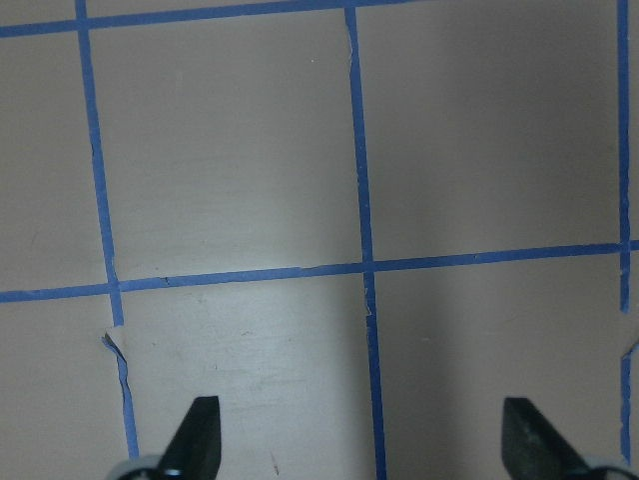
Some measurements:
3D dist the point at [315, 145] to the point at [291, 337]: 7.2 inches
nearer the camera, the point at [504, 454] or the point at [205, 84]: the point at [504, 454]
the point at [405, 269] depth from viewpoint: 17.2 inches
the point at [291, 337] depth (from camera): 17.5 inches
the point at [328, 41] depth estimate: 16.4 inches
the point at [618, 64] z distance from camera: 16.4 inches
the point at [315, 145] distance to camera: 16.7 inches
